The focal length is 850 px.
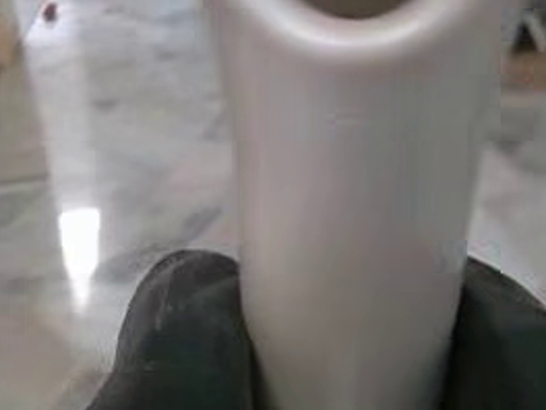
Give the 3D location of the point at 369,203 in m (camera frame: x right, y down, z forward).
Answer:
(0.008, 0.000, 0.066)

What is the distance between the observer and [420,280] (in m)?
0.07

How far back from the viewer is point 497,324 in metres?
0.08

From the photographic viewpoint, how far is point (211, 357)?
0.07 m

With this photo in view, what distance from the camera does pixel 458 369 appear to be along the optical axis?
0.08 meters

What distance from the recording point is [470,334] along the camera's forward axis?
0.08 metres

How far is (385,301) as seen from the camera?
71 mm

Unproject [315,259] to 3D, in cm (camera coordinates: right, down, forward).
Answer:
(0.4, 0.5, 6.9)

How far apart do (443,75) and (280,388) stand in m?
0.03

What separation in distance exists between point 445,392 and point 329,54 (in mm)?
40

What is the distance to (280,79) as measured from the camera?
0.06m

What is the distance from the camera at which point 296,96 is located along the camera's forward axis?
0.06m

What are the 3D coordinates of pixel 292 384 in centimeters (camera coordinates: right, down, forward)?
(0.2, 1.7, 7.8)

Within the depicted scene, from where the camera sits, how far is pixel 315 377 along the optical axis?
7.6 cm
